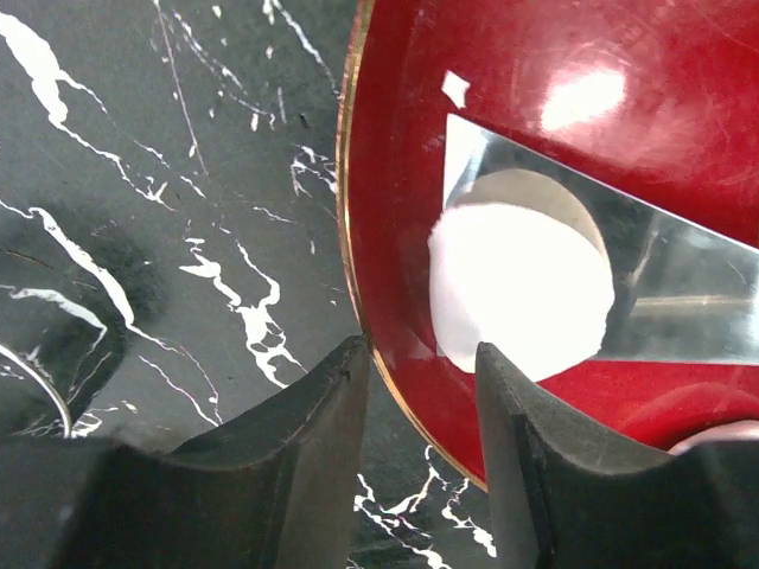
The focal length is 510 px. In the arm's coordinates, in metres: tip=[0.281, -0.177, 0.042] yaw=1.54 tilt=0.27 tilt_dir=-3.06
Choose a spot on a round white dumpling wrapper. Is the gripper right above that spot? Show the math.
Round white dumpling wrapper: pixel (522, 292)
Going straight down, the gripper lands at: (422, 310)
Error right in the picture ≈ 0.027 m
Error up in the picture ≈ 0.018 m
Picture right, in the arm's axes = (cos(yaw), sin(yaw)) = (cos(1.54), sin(1.54)) = (0.031, 1.000)
Picture up, in the arm's axes = (-sin(yaw), cos(yaw)) = (-1.000, 0.031)
Move = error right × picture right + error up × picture up = 0.027 × (0.031, 1.000) + 0.018 × (-1.000, 0.031) = (-0.017, 0.028) m
New position = tip + move = (0.281, -0.177) + (-0.017, 0.028) = (0.264, -0.149) m
Distance to move = √((-0.017)² + 0.028²) = 0.033 m
Lined up (within 0.02 m)? 0.033 ≥ 0.02, so no
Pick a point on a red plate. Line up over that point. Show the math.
Red plate: pixel (670, 71)
Going straight down, the gripper lands at: (422, 310)
Error right in the picture ≈ 0.060 m
Error up in the picture ≈ 0.073 m
Picture right, in the arm's axes = (cos(yaw), sin(yaw)) = (cos(1.54), sin(1.54)) = (0.031, 1.000)
Picture up, in the arm's axes = (-sin(yaw), cos(yaw)) = (-1.000, 0.031)
Move = error right × picture right + error up × picture up = 0.060 × (0.031, 1.000) + 0.073 × (-1.000, 0.031) = (-0.071, 0.062) m
New position = tip + move = (0.281, -0.177) + (-0.071, 0.062) = (0.210, -0.115) m
Distance to move = √((-0.071)² + 0.062²) = 0.094 m
Lined up to begin with (within 0.02 m)? 0.094 ≥ 0.02, so no
